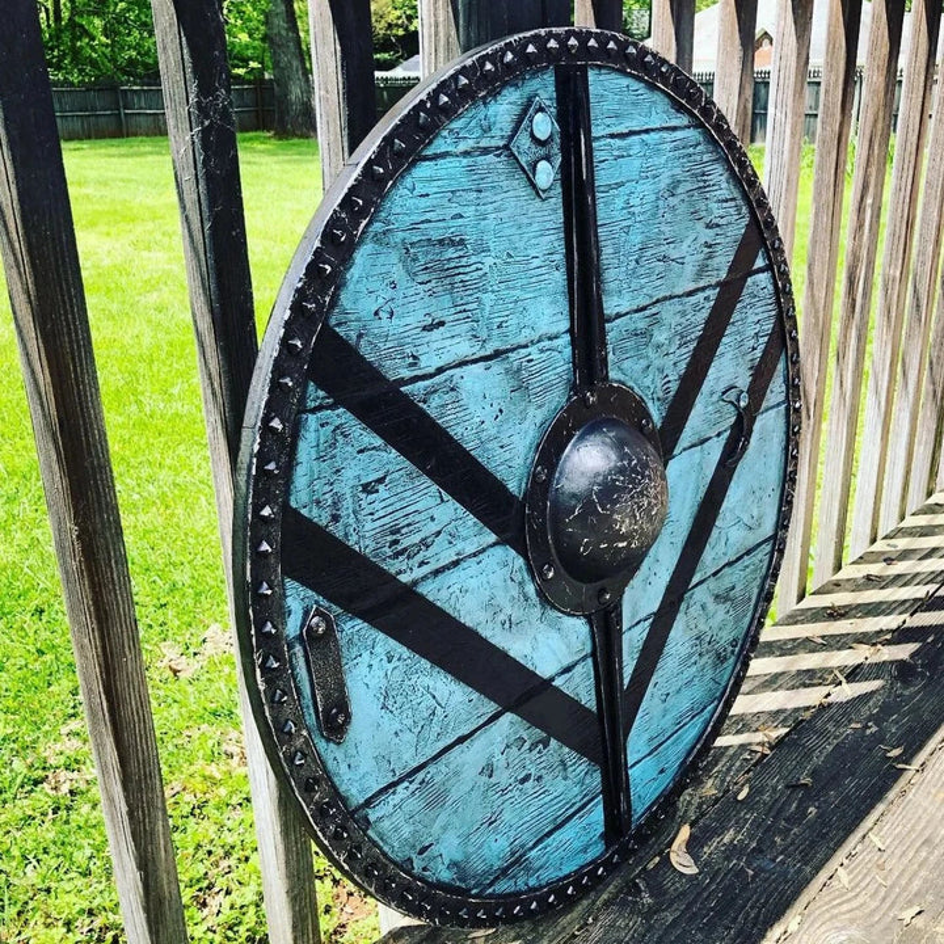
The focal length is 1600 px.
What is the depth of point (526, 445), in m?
1.518
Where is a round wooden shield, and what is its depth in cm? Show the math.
Location: (517, 475)
Edge pixels: (438, 921), (589, 36)
Size in pixels = √((589 - 438)² + (921 - 36)²) = 898 px
Actual size ≈ 85.5 cm
Distance from the camera = focal length · actual size / size in pixels = 1600 · 85.5 / 898 = 152.3 cm
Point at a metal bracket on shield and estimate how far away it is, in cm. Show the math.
Location: (327, 674)
Edge pixels: (315, 606), (337, 742)
Size in pixels = √((337 - 315)² + (742 - 606)²) = 138 px
Actual size ≈ 12.0 cm
Distance from the camera = focal length · actual size / size in pixels = 1600 · 12.0 / 138 = 139.1 cm
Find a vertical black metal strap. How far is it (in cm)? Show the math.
Location: (581, 226)
Edge pixels: (570, 66), (591, 386)
Size in pixels = √((591 - 570)² + (386 - 66)²) = 321 px
Actual size ≈ 30.5 cm
Distance from the camera = focal length · actual size / size in pixels = 1600 · 30.5 / 321 = 152.0 cm
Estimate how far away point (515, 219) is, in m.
1.462
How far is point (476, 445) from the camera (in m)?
1.473
